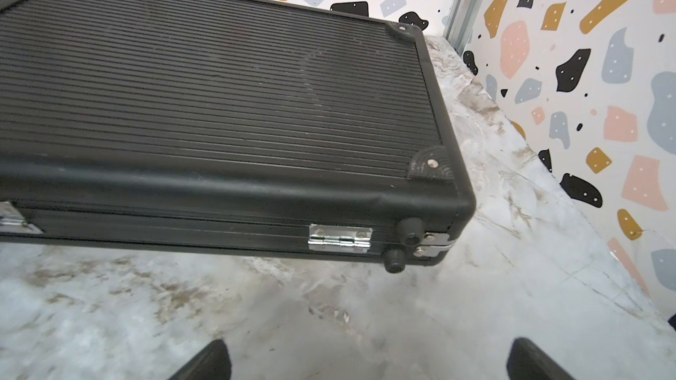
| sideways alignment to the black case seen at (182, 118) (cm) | left: 10 |
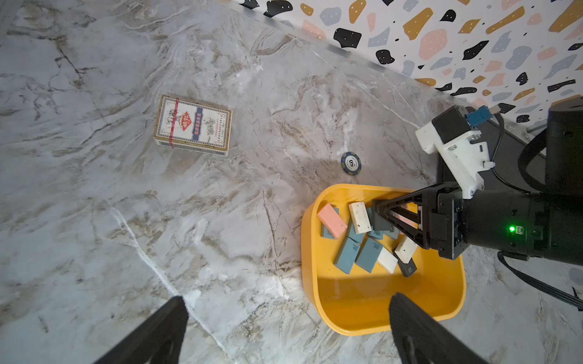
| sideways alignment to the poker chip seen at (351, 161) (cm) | right: 11 |
